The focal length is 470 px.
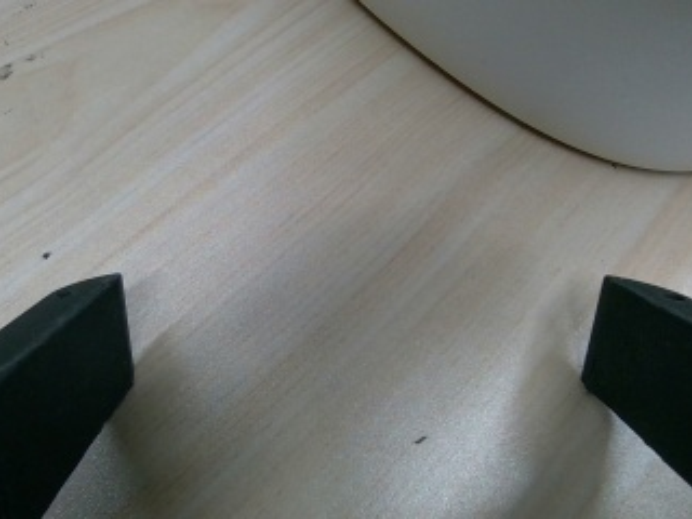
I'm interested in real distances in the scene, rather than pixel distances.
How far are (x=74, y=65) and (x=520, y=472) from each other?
15.7cm

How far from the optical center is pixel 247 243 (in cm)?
11.1

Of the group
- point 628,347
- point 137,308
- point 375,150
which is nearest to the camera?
point 628,347

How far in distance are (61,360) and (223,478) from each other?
41 millimetres

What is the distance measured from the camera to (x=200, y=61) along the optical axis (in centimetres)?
13.7

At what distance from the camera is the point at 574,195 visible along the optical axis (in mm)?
122

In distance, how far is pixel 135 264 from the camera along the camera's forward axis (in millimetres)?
107

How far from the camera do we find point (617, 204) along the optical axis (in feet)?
0.40

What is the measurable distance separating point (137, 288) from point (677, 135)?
0.421 ft

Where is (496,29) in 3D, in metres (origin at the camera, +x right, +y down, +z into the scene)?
(0.036, -0.055, 0.114)

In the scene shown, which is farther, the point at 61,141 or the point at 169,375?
the point at 61,141

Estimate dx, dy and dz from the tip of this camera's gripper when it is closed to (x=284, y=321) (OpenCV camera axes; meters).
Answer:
(-0.016, 0.006, -0.011)

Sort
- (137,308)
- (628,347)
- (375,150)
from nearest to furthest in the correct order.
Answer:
(628,347) < (137,308) < (375,150)

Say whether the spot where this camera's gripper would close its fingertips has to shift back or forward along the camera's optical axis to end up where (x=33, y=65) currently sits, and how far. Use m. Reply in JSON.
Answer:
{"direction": "forward", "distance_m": 0.019}

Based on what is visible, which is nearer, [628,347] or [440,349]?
[628,347]

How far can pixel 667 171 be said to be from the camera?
12.5 cm

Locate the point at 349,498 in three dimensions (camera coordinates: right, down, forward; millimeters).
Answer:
(0, 45, 88)

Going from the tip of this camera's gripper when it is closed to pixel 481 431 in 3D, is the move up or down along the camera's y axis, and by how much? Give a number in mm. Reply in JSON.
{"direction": "down", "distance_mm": 27}

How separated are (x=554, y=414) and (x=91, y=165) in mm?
124

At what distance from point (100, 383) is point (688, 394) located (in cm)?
8.8

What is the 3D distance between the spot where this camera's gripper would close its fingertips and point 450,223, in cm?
2.8

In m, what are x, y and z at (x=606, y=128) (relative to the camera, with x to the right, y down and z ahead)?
(0.062, -0.031, 0.116)

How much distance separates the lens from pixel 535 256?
0.11 meters

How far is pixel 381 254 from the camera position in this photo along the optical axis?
112 mm

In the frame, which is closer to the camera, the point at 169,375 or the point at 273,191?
the point at 169,375

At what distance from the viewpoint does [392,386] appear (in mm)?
98

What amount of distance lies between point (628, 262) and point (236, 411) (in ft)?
0.31
